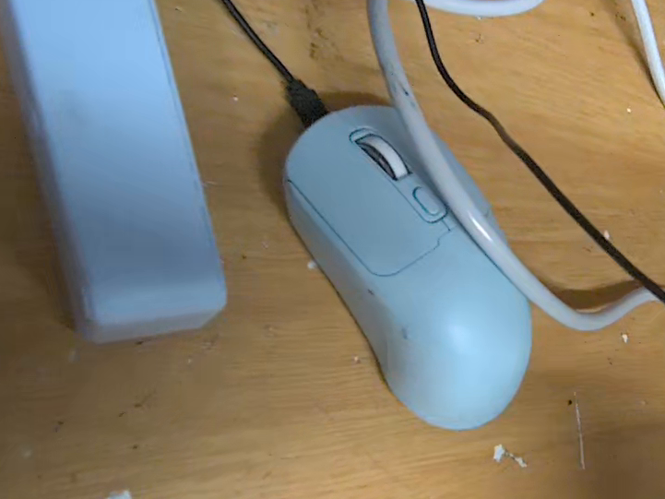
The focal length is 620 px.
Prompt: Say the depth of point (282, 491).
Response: 7.8 in

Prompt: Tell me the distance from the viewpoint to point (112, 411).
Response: 7.6 in

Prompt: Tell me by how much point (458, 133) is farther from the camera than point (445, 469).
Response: 1.6 in

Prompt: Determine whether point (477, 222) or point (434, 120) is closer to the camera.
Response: Point (477, 222)

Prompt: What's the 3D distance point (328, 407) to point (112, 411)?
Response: 2.2 in

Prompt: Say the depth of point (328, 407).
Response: 8.3 in

